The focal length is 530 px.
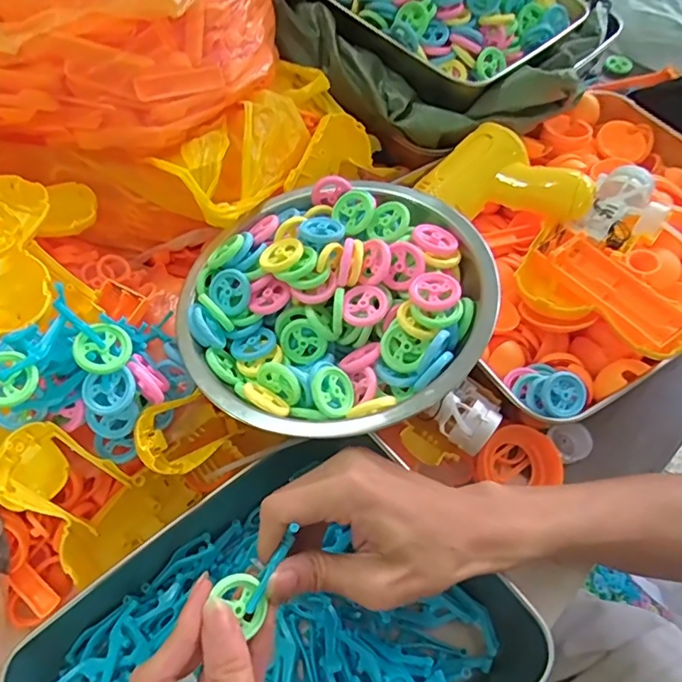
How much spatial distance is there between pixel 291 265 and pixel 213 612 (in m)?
0.198

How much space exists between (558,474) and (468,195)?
22.6 centimetres

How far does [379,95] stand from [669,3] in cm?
40.3

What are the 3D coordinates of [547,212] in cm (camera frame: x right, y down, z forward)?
(15.7, -9.7, 41.4)

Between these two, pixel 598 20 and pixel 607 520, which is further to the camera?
pixel 598 20

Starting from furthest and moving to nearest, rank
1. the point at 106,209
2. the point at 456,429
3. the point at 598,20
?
the point at 598,20 → the point at 106,209 → the point at 456,429

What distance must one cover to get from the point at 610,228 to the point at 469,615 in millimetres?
288

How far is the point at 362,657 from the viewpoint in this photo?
1.009ft

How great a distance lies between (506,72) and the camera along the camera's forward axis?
1.426 feet

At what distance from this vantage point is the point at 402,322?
0.318 meters

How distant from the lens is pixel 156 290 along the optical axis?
1.290ft

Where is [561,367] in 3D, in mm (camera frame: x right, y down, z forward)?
(156, 19, 382)

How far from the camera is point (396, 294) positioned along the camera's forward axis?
0.344 metres

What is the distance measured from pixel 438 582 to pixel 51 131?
36.8cm

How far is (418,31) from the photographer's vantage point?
440 mm

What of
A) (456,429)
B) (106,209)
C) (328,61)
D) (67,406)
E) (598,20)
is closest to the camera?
(67,406)

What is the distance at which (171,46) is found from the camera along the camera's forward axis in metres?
0.357

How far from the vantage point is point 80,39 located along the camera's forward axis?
0.329 m

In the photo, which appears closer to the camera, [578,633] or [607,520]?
[607,520]

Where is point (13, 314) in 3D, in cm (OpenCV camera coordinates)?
(-20.6, -1.6, 32.5)

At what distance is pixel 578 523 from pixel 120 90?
0.386 meters

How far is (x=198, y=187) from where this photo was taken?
0.338m

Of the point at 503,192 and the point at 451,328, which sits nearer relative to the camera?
the point at 451,328
